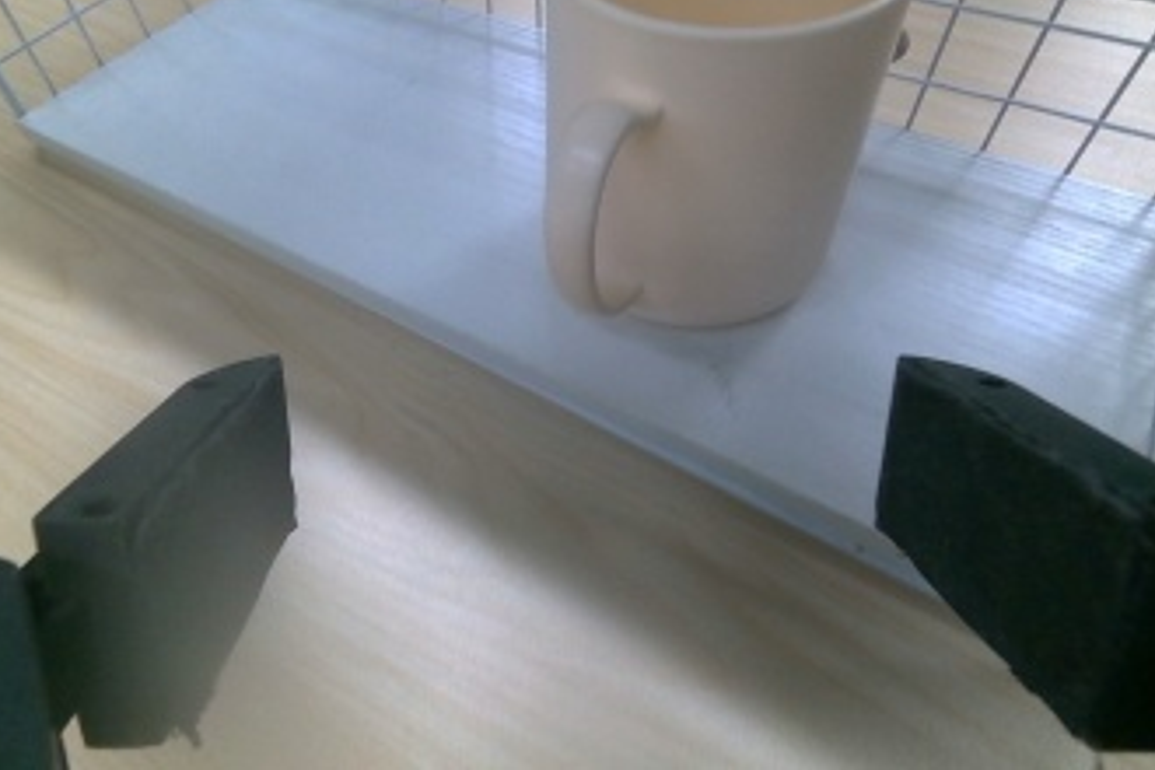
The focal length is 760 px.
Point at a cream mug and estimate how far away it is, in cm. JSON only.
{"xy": [722, 117], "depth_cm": 15.5}
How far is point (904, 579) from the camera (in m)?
0.179
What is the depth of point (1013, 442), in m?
0.077
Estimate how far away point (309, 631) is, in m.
0.185
